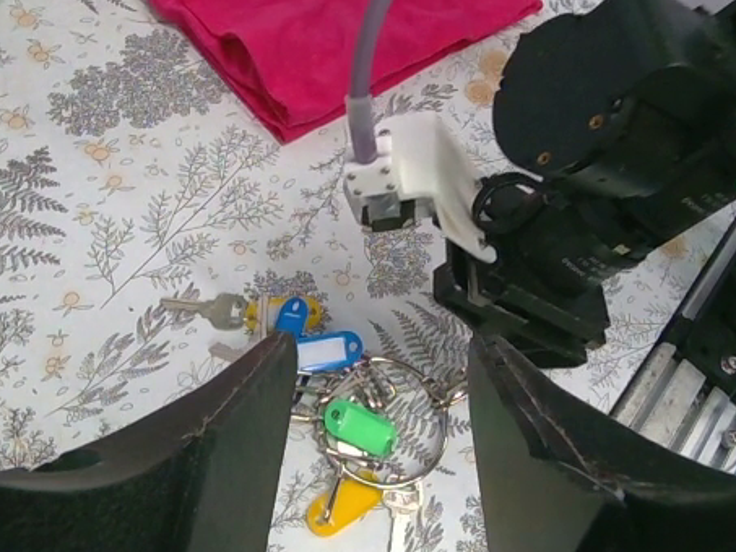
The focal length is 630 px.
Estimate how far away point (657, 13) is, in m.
0.192
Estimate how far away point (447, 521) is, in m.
0.379
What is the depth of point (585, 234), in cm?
27.9
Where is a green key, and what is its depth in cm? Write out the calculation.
Location: (351, 422)
Endpoints: (325, 410), (393, 444)
Apparent size = √((393 − 325)² + (444 − 410)²) = 76 px
True size ≈ 4.7 cm
Depth = focal length × true size / apparent size = 630 × 4.7 / 76 = 39.0 cm
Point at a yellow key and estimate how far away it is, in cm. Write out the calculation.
Location: (355, 499)
Endpoints: (308, 528), (366, 486)
Apparent size = √((366 − 308)² + (528 − 486)²) = 72 px
True size ≈ 4.0 cm
Depth = focal length × true size / apparent size = 630 × 4.0 / 72 = 35.0 cm
